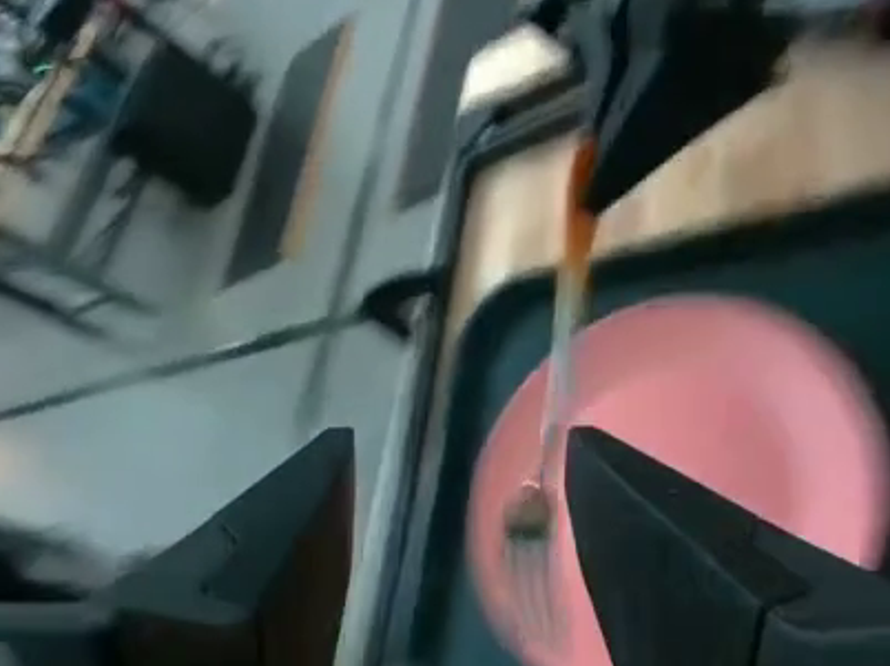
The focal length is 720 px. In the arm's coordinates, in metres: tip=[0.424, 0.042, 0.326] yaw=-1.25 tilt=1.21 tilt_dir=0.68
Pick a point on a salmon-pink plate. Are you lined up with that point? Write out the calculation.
Salmon-pink plate: pixel (716, 383)
Going straight down, the gripper lands: below the image
Error right in the image ≈ -0.045 m
Error up in the image ≈ 0.218 m
Image right, in the arm's axes = (cos(yaw), sin(yaw)) = (cos(-1.25), sin(-1.25)) = (0.315, -0.949)
Image up, in the arm's axes = (-sin(yaw), cos(yaw)) = (0.949, 0.315)
Move = error right × image right + error up × image up = -0.045 × (0.315, -0.949) + 0.218 × (0.949, 0.315) = (0.193, 0.111) m
Target = tip + move = (0.424, 0.042) + (0.193, 0.111) = (0.617, 0.153) m
Length of the move = √(0.193² + 0.111²) = 0.223 m
Lined up (within 0.02 m)? 0.223 ≥ 0.02, so no
